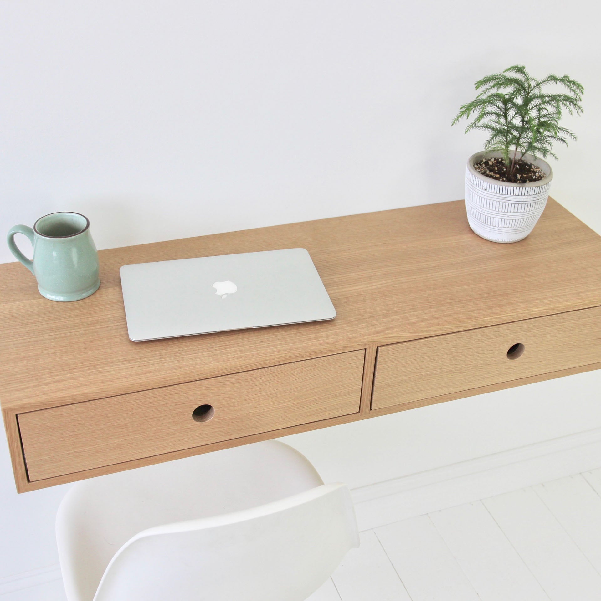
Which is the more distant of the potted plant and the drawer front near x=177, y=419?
The potted plant.
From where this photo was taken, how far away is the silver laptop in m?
~1.38 m.
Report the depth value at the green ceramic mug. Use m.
~1.33 m.
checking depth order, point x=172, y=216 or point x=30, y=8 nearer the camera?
Point x=30, y=8.
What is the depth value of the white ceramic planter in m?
~1.49 m.
